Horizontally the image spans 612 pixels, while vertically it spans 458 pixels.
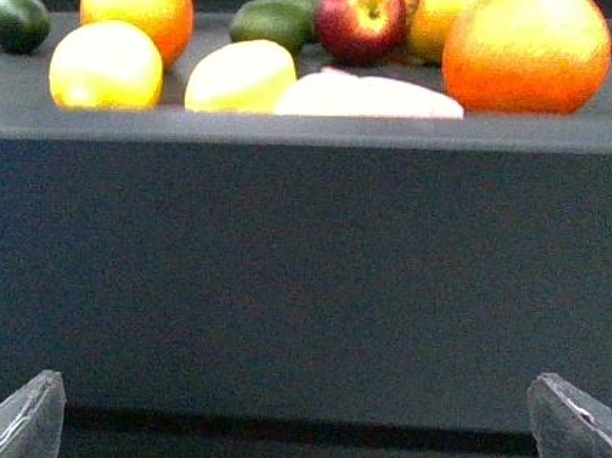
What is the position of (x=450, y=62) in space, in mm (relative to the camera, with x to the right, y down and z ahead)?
(88, -103, 370)

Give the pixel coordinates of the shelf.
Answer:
(247, 259)

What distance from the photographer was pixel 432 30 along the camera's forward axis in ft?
1.606

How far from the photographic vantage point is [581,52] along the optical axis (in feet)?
1.094

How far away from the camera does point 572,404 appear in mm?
91

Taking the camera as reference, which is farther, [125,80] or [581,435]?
[125,80]

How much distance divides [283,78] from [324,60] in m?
0.174

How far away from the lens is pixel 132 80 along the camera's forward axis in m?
0.369

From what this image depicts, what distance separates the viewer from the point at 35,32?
53.5cm

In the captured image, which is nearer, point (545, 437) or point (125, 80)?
point (545, 437)

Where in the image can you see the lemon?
[240, 76]

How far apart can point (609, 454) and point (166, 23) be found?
0.462m

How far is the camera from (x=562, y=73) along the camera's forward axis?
335 millimetres

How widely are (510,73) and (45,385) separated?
12.45 inches

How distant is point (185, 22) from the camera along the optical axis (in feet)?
1.587

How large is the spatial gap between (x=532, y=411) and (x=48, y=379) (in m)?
0.084

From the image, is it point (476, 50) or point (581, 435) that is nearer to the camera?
point (581, 435)

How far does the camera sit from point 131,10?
0.455 meters

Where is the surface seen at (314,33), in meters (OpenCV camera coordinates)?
(0.006, -0.175, 0.528)
